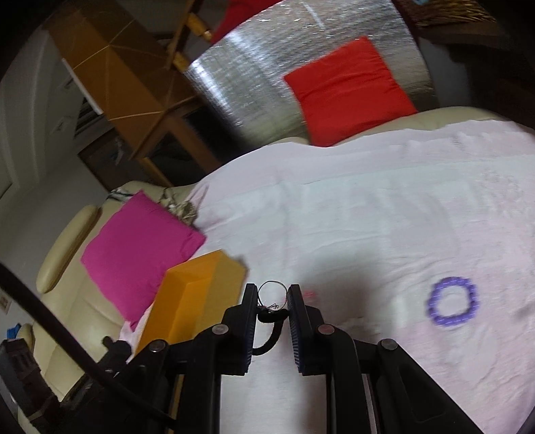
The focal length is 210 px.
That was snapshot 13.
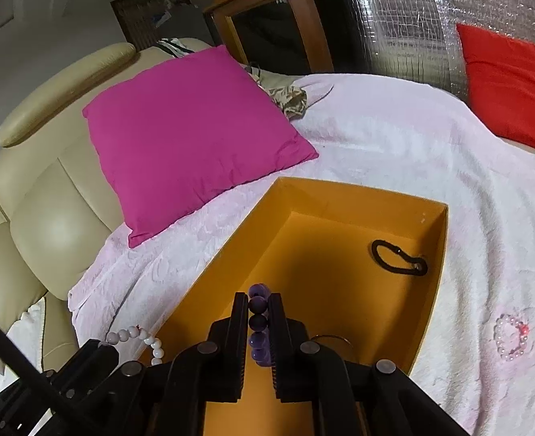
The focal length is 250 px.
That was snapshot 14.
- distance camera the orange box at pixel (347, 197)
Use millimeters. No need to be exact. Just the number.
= 260
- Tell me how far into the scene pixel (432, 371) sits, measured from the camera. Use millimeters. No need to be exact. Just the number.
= 147
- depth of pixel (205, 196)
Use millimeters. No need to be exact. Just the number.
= 413
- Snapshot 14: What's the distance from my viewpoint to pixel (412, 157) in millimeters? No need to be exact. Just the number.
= 383
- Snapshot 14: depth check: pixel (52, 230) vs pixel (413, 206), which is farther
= pixel (52, 230)
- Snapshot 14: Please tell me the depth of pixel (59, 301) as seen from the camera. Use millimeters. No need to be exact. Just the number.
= 450
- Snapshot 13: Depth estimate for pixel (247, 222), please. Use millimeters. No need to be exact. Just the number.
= 517
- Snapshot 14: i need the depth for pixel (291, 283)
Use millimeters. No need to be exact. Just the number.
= 257
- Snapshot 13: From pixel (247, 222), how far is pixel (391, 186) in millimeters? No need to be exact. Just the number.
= 343
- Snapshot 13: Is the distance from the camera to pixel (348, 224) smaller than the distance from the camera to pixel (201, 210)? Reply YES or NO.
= YES
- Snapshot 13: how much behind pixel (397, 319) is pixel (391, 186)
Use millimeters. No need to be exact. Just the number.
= 135
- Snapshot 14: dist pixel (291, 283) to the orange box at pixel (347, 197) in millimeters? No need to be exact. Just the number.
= 110
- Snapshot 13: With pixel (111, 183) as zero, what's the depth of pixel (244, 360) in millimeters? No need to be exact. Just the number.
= -3455
